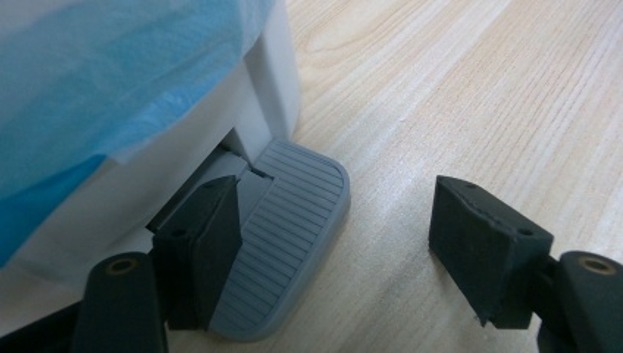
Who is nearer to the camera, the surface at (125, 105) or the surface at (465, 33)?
surface at (125, 105)
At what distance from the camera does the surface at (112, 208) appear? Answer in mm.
78
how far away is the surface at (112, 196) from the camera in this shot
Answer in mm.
76
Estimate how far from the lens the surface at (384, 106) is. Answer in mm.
144
